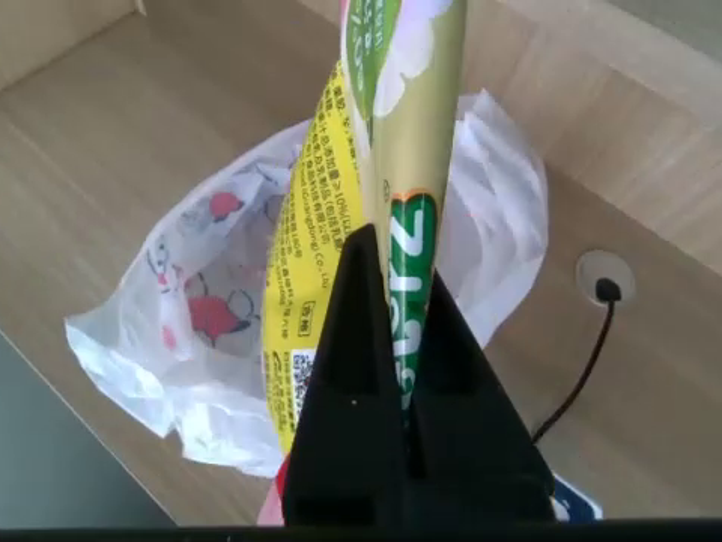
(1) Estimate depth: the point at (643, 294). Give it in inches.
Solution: 18.1in
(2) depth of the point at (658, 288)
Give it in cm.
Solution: 46.3cm
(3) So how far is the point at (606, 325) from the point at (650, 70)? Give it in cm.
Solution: 26.3cm
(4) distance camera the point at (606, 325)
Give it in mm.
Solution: 446mm
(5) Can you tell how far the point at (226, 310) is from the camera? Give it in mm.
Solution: 400mm
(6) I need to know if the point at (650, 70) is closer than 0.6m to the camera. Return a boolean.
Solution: true
